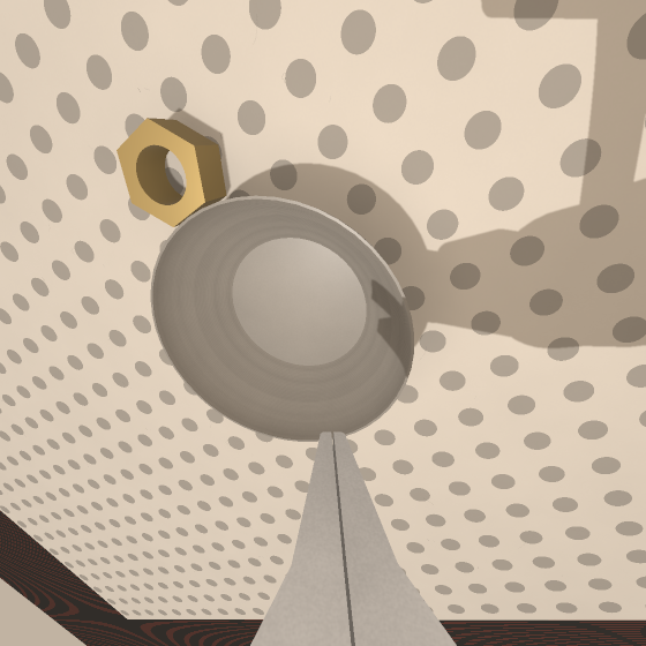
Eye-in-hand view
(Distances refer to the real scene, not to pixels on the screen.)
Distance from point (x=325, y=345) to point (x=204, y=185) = 0.098 m
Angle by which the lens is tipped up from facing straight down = 31°
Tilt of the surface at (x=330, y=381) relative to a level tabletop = 48°
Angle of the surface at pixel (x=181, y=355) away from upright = 20°
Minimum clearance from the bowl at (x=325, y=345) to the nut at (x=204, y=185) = 0.011 m
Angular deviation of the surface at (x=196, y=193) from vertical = 89°
